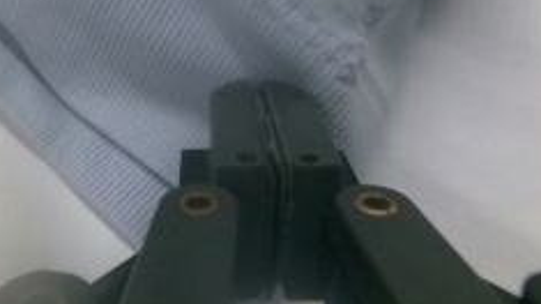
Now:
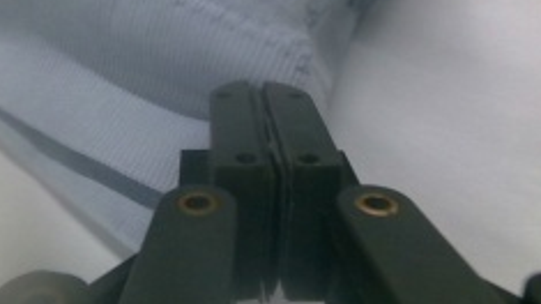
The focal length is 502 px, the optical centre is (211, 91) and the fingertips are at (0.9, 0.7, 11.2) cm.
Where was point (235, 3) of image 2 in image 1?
out of view
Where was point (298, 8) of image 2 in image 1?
[357, 4]
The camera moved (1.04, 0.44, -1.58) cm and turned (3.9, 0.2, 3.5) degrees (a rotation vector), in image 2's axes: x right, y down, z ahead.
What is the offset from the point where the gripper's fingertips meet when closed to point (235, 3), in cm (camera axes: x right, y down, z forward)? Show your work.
Match in image 1: out of view, so can't triangulate
Depth by eye ≈ 11.6 cm
Right of the camera = (x − centre x) × depth / focal length = (235 − 211) × 11.6 / 502 = 0.6 cm
Down from the camera = (y − centre y) × depth / focal length = (3 − 91) × 11.6 / 502 = -2.0 cm
From the fingertips = (right, down, depth) − fingertips = (0.6, -2.0, 11.6) − (0.9, 0.7, 11.2) = (-0.3, -2.7, 0.4) cm
Between the fingers? no
